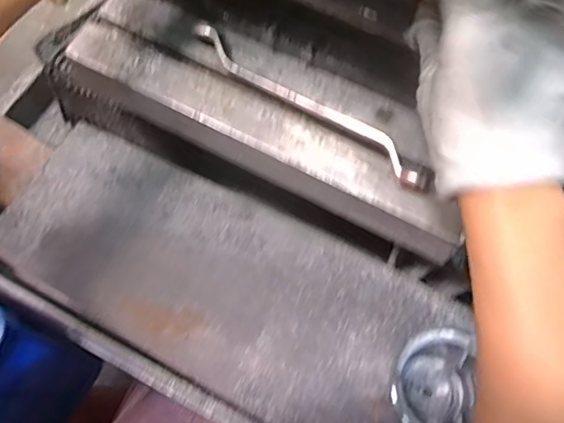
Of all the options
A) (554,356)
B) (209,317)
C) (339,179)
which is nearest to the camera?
(554,356)

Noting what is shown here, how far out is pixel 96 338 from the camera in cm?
56.8

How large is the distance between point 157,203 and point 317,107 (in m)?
0.222

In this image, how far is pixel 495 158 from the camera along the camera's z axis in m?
0.267

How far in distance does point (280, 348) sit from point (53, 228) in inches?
9.99

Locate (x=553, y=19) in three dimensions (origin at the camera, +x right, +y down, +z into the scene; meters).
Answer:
(0.133, -0.094, 0.271)

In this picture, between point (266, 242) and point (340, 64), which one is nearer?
point (340, 64)

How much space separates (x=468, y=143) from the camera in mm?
271

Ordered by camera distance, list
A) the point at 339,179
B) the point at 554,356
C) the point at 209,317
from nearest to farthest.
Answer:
the point at 554,356
the point at 339,179
the point at 209,317

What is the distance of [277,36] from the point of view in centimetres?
43.0

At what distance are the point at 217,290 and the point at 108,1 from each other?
27.3 centimetres

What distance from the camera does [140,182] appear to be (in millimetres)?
572

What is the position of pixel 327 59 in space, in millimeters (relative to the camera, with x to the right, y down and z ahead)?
(36, -118, 430)

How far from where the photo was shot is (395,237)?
1.380ft

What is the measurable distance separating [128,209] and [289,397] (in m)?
0.242

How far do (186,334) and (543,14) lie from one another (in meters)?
0.389

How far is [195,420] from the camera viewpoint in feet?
2.153

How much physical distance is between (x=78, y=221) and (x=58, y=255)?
0.040 meters

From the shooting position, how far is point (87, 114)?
0.576 m

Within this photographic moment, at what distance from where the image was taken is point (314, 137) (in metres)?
0.418

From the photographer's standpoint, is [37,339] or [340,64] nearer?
[340,64]

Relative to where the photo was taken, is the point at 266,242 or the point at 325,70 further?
the point at 266,242

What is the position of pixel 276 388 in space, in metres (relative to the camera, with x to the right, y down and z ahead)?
(-0.005, 0.159, 0.497)
